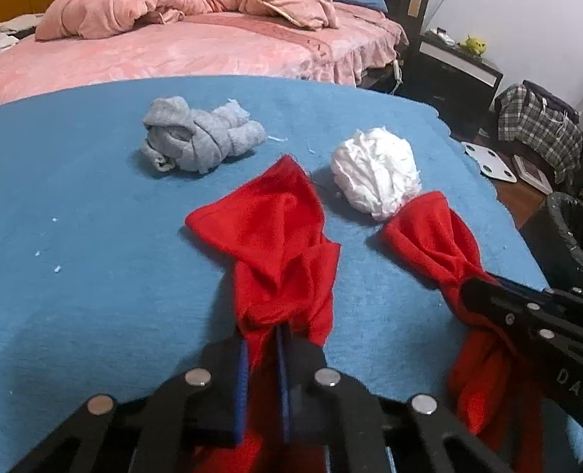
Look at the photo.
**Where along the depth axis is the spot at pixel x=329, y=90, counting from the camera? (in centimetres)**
roughly 32.0 centimetres

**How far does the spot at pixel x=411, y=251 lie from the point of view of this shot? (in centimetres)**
roughly 16.3 centimetres

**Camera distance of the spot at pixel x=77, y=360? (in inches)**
roughly 4.0 inches

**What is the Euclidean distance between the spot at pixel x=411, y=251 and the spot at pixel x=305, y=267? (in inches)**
roughly 2.5 inches

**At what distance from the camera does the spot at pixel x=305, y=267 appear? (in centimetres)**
roughly 14.1 centimetres

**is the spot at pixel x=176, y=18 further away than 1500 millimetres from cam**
no

